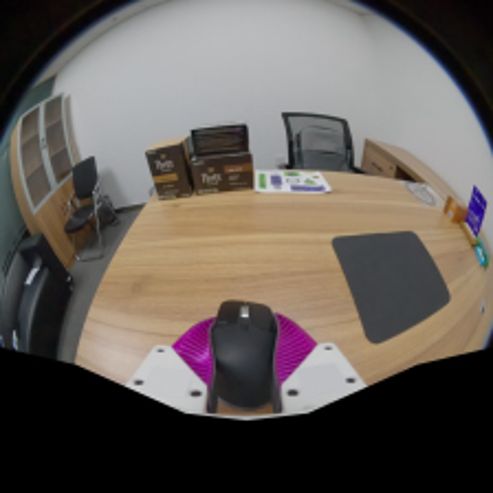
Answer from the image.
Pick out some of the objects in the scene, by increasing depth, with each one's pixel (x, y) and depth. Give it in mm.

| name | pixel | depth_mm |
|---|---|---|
| black mouse pad | [395, 280] | 248 |
| brown cardboard box | [166, 159] | 391 |
| brown cardboard box | [214, 172] | 433 |
| white printed paper | [287, 181] | 499 |
| black mesh office chair | [315, 141] | 820 |
| wooden cabinet | [375, 159] | 1026 |

